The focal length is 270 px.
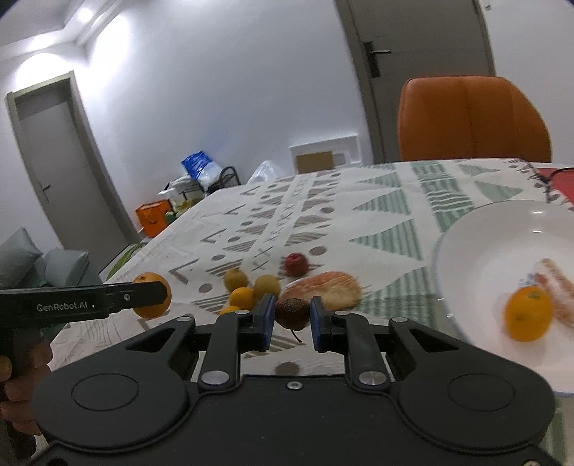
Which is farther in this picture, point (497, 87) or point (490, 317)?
point (497, 87)

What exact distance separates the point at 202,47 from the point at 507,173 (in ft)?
6.436

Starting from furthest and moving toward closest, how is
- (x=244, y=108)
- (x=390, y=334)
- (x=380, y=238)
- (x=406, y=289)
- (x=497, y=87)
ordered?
(x=244, y=108)
(x=497, y=87)
(x=380, y=238)
(x=406, y=289)
(x=390, y=334)

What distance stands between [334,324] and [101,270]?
2.888 m

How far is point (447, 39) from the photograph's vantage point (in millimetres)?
1039

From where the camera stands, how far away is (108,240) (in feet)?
7.545

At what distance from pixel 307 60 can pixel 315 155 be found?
62.6 cm

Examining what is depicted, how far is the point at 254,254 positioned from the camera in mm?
310

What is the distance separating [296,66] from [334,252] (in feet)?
5.146

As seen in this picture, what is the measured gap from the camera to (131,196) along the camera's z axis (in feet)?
8.033

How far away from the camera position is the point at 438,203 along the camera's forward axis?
0.305 m

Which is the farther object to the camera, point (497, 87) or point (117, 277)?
point (497, 87)

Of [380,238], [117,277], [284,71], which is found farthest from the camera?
[284,71]

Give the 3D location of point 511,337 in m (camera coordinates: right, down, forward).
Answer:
(0.151, 0.071, 0.131)

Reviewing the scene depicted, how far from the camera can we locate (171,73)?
5.357 feet

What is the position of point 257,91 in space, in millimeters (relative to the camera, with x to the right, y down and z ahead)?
(-251, -968, 1584)

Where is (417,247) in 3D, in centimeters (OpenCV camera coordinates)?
(12.4, 1.0, 25.1)

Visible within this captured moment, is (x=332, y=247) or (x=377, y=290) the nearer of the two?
(x=377, y=290)

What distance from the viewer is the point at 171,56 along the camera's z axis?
5.085ft

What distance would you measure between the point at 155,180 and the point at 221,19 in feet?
5.121

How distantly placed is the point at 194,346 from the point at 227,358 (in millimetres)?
26

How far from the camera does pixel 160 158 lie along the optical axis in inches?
82.99

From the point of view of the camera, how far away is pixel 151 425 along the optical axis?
0.036 m
